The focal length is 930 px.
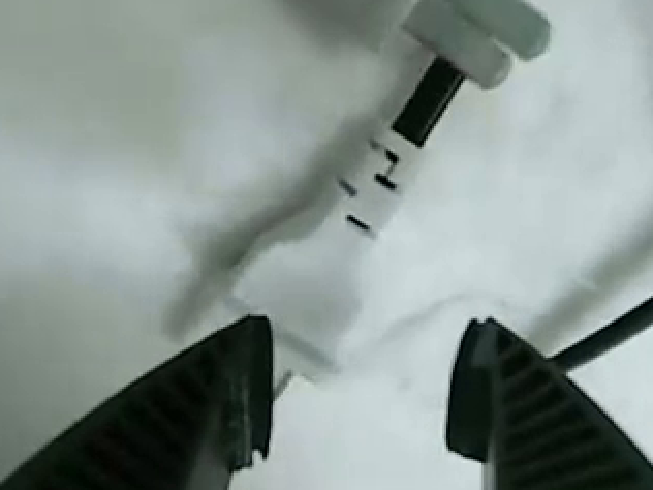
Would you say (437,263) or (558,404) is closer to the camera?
(558,404)

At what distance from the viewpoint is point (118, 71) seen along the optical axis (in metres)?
0.132

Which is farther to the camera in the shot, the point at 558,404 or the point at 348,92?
the point at 348,92

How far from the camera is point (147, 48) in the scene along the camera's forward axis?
13.1 centimetres

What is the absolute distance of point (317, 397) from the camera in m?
0.156

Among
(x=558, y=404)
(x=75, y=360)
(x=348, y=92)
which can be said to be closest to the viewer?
(x=558, y=404)

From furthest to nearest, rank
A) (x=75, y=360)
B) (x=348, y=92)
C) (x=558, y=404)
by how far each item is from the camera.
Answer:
(x=75, y=360) → (x=348, y=92) → (x=558, y=404)

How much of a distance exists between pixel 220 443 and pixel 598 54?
7.4 centimetres

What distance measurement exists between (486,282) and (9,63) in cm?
7.8

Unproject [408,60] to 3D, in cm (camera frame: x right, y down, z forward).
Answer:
(1.1, -2.6, 13.1)

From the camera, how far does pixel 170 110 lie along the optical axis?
13.5 cm

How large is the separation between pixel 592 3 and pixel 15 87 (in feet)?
0.268

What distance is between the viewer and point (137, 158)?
0.452 feet

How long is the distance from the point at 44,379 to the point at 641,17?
10.8cm

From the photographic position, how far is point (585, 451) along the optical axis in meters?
0.102

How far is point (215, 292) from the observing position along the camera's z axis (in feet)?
0.484

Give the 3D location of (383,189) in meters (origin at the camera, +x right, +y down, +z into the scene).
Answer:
(0.009, -0.008, 0.139)

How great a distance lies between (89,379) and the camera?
0.155 metres

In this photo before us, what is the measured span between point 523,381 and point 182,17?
6.7cm

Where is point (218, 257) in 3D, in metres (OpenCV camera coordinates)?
(-0.017, 0.002, 0.145)

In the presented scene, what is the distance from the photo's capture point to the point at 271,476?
0.535ft

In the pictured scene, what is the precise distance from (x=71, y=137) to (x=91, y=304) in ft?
0.092
